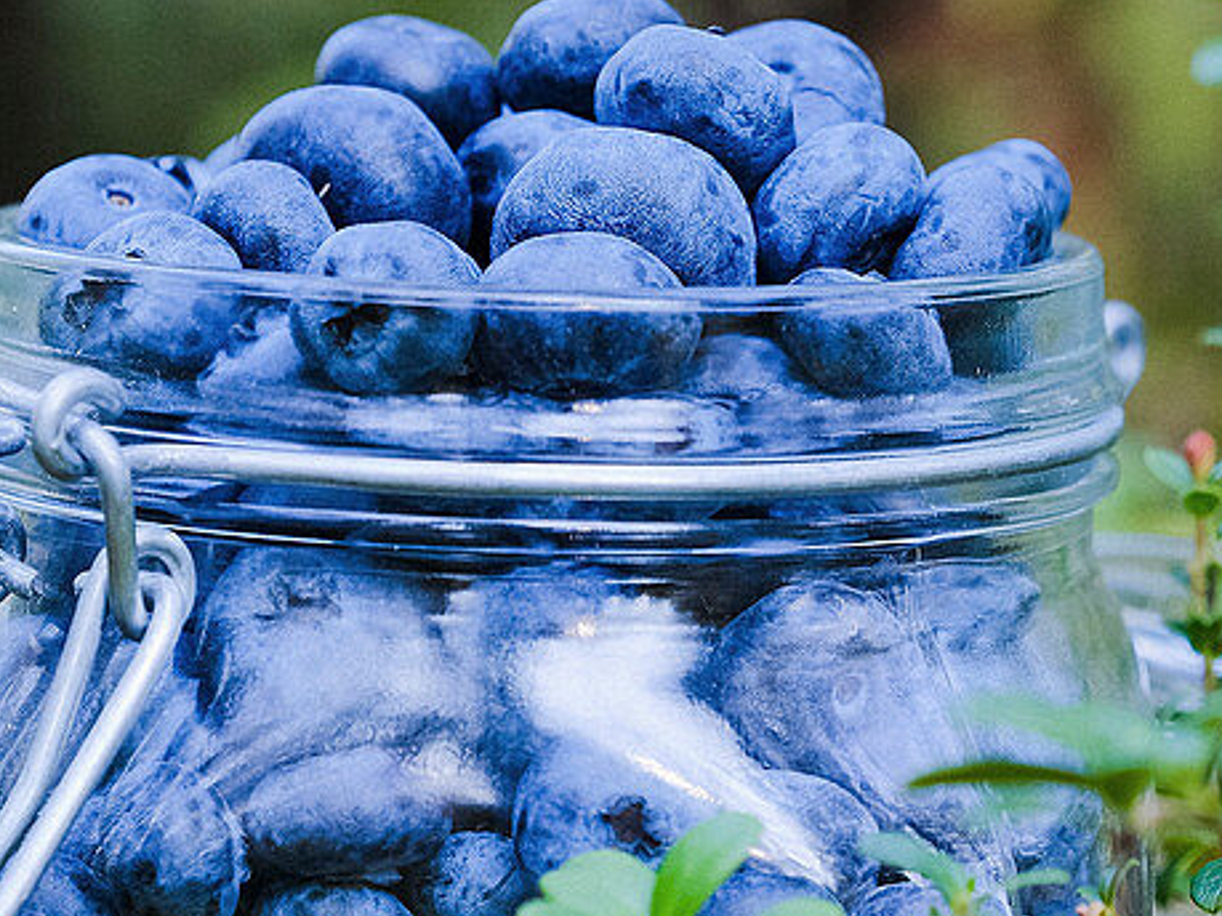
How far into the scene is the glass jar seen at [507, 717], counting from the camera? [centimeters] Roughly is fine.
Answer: 21 centimeters.
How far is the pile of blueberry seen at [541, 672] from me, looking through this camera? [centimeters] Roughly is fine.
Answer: 22 centimeters.
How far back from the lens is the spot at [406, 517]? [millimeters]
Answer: 217 millimeters.
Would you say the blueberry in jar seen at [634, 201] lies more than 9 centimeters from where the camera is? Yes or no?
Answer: Yes.
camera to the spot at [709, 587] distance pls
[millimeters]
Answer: 220 millimeters.
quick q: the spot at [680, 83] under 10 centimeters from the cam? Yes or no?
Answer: No.
